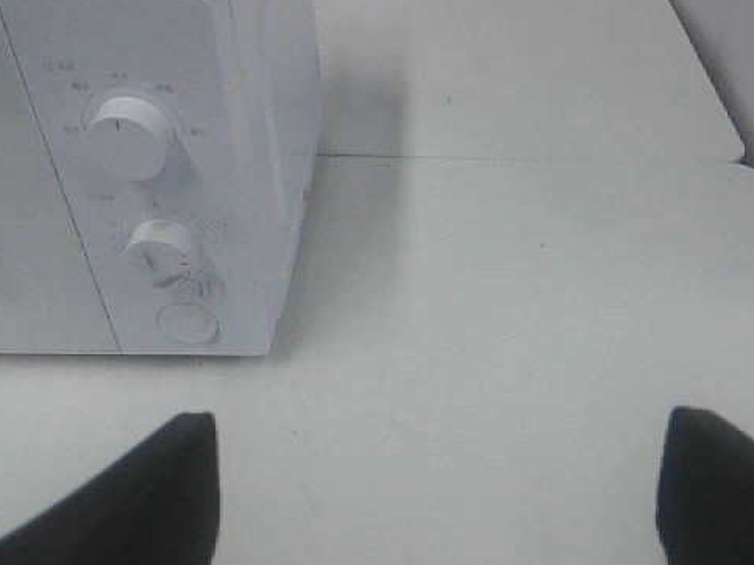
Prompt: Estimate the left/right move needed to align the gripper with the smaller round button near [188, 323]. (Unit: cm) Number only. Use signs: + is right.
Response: -14.5

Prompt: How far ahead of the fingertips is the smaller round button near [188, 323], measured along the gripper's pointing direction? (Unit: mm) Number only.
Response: 330

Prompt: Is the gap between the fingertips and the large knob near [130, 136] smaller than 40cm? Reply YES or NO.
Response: YES

